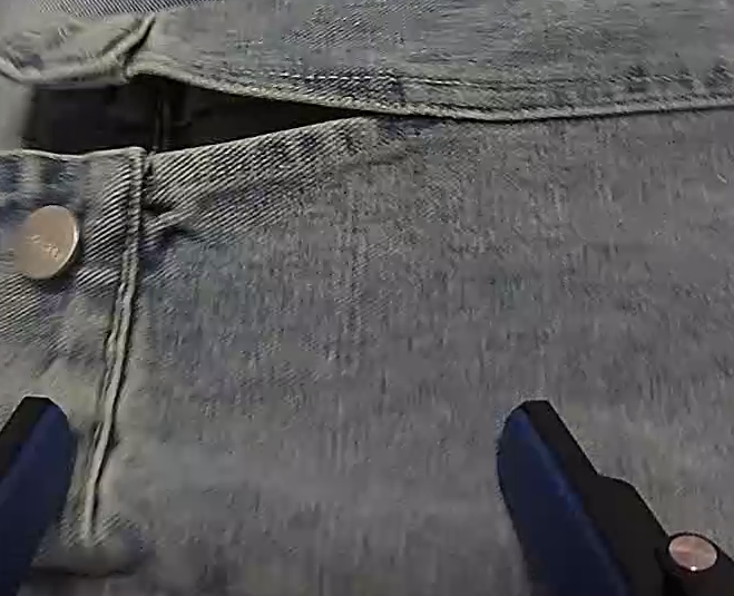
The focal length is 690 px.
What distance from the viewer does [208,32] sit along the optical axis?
0.15 metres

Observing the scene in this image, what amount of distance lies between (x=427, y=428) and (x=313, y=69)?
85 mm

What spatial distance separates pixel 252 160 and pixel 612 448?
0.10 metres

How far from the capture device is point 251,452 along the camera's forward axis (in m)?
0.12

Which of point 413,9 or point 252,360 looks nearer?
point 252,360

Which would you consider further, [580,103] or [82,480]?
[580,103]

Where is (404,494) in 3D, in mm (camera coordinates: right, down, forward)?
(7, 36, 122)

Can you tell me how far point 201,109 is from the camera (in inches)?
5.99

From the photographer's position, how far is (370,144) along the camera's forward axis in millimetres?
155

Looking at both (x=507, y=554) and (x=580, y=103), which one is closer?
(x=507, y=554)

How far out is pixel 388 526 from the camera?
0.12 m

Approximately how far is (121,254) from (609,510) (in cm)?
10.8

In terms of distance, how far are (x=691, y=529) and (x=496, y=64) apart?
0.378ft

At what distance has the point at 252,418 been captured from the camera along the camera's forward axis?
0.416 feet

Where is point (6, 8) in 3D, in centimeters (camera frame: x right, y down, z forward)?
(-11.0, -8.8, 17.6)

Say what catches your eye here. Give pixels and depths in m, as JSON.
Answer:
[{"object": "blue denim jacket", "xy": [503, 281], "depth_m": 0.142}]

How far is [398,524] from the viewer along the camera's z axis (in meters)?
0.12

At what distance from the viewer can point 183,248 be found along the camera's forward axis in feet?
0.47
